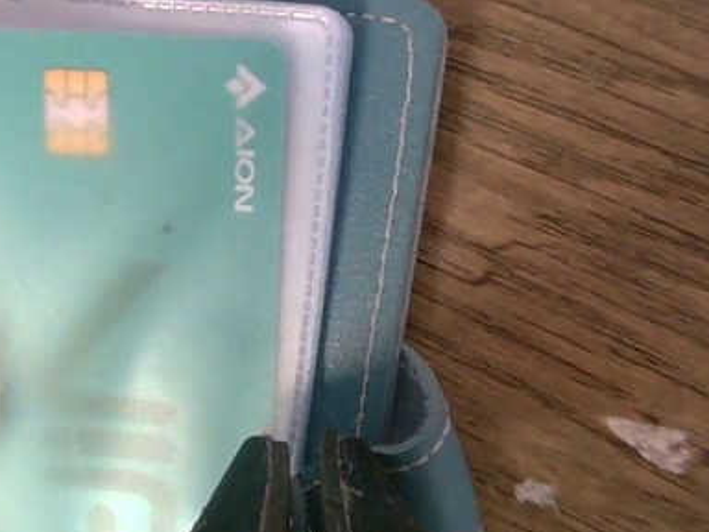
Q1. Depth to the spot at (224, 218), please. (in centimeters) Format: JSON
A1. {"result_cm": 9.1}

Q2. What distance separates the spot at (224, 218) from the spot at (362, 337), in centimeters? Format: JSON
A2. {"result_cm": 2.3}

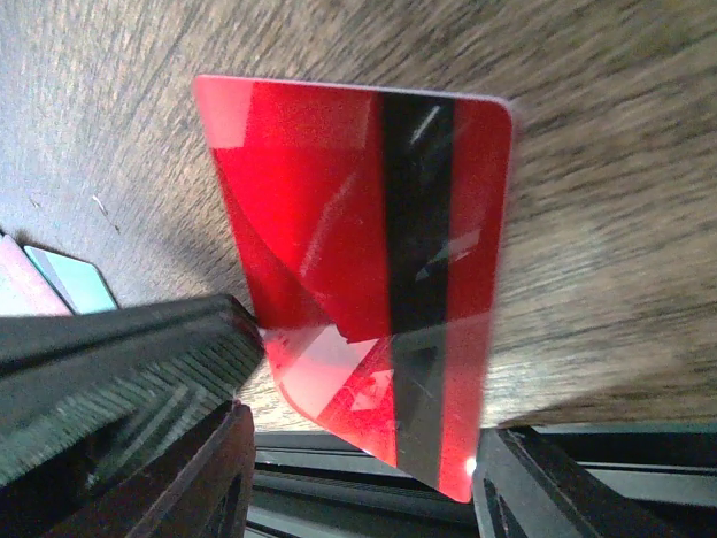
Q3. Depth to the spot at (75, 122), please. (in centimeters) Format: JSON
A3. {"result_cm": 10.0}

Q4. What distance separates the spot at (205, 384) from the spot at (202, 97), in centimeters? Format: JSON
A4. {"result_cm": 5.6}

